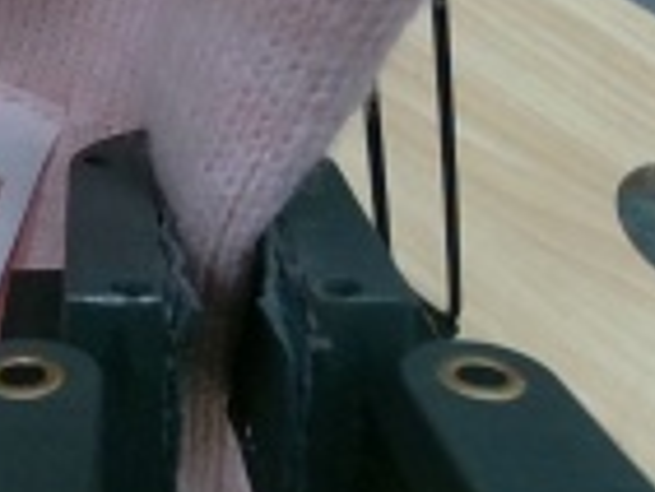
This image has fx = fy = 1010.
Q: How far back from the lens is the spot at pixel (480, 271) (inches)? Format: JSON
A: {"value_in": 12.7}
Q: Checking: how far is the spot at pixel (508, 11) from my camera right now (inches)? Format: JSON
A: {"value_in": 15.3}
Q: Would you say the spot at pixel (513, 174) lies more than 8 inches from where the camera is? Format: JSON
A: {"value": true}
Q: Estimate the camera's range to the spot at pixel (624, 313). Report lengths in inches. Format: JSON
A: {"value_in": 13.0}
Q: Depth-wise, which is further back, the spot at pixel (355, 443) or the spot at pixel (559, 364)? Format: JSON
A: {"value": "spot at pixel (559, 364)"}
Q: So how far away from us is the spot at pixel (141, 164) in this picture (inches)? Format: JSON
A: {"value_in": 4.0}
